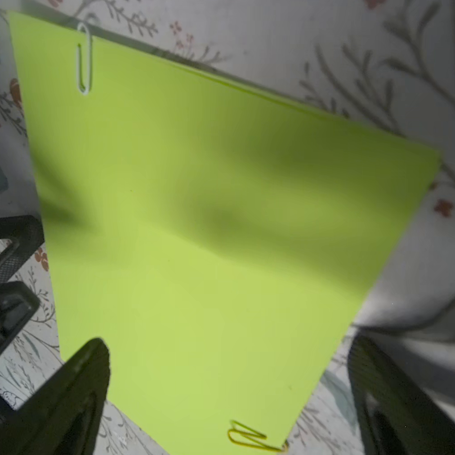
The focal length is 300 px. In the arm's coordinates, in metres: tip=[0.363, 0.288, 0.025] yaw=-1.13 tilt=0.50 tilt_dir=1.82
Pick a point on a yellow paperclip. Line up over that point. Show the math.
Yellow paperclip: at (251, 434)
Going straight down, the gripper lands at: (257, 319)
Gap right in the picture ~ -0.002 m
Gap up in the picture ~ -0.065 m
Picture right, in the arm's axes = (cos(yaw), sin(yaw)) = (cos(-1.13), sin(-1.13)) = (0.427, -0.904)
Picture up, in the arm's axes = (-sin(yaw), cos(yaw)) = (0.904, 0.427)
Move = gap right * picture right + gap up * picture up = -0.002 * (0.427, -0.904) + (-0.065) * (0.904, 0.427) = (-0.060, -0.026) m
New position = tip + move = (0.363, 0.288) + (-0.060, -0.026) = (0.303, 0.262) m
Length of the move = sqrt((-0.060)**2 + (-0.026)**2) = 0.065 m
Lined up already (within 0.02 m)? 0.065 >= 0.02, so no
